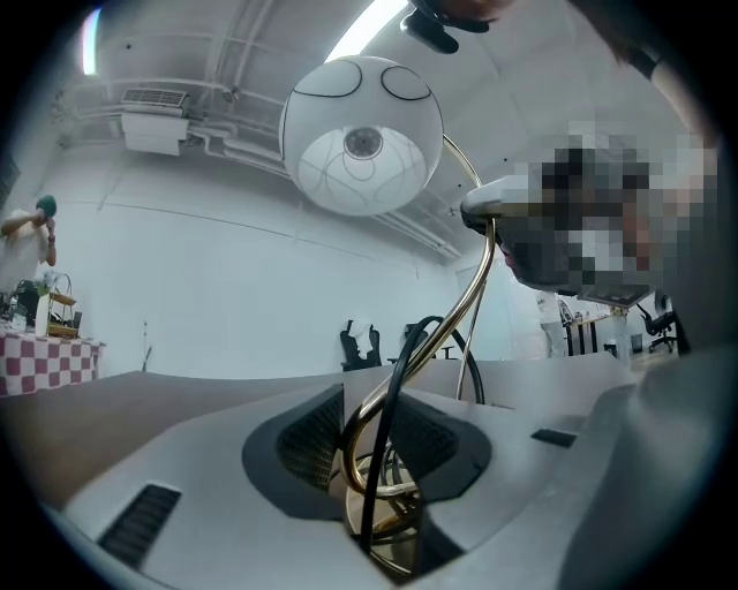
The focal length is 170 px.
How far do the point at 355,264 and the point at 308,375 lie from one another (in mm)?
1580

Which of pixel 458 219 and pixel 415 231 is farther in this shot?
pixel 458 219

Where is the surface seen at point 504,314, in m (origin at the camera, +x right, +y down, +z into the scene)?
(2.788, 0.403, 3.039)

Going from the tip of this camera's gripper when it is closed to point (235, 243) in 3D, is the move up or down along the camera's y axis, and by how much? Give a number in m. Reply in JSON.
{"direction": "up", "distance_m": 0.588}

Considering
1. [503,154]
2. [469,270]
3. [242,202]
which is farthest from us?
[469,270]

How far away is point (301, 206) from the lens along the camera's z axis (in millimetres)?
2107

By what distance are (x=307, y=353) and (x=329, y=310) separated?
22.11 inches

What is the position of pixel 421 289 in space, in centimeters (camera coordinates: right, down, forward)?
(103.4, -9.2, 333.1)

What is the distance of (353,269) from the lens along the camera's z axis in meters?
2.426

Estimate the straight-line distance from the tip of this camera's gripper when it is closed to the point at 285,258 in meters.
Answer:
2.045

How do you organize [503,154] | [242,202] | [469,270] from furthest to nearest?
[469,270] > [503,154] > [242,202]

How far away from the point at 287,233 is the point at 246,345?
1.336 meters

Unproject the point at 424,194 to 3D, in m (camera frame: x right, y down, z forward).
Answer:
(1.094, -1.964, 3.035)

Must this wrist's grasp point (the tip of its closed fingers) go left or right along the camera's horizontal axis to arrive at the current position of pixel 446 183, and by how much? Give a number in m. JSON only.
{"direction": "right", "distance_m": 1.498}

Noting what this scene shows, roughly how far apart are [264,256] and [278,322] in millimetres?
731

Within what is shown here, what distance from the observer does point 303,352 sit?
1.774 metres

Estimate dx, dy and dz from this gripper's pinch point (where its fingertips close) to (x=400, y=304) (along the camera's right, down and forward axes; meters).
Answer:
(0.523, 0.119, 2.749)

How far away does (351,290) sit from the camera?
2321 mm

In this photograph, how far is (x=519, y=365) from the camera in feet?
1.465

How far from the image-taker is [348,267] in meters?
2.384

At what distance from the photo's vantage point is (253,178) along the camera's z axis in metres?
1.732

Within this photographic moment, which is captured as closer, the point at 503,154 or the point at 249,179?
the point at 249,179

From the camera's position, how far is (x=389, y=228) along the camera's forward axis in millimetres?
3173

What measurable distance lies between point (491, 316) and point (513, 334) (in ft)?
1.950

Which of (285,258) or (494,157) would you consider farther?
(494,157)

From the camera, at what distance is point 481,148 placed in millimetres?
2037

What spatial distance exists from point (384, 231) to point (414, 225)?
58.7cm
